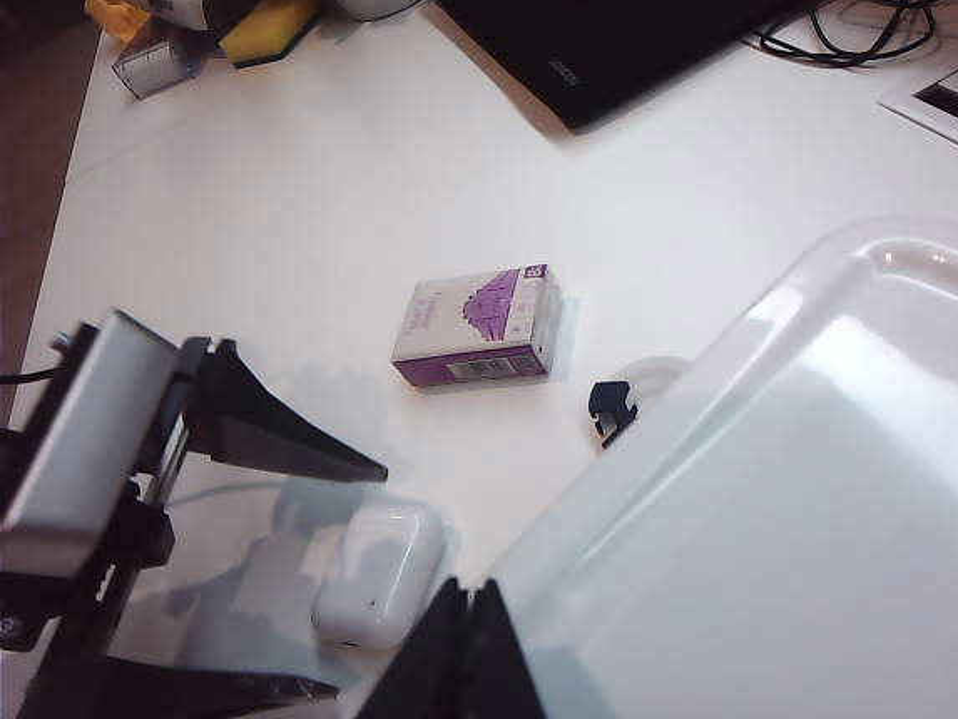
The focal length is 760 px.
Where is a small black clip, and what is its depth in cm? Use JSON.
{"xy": [611, 408], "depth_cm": 31.1}
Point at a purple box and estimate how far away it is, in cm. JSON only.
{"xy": [485, 325], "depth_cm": 35.4}
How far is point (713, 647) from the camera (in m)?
0.251
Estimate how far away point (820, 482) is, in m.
0.276
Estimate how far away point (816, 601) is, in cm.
25.0
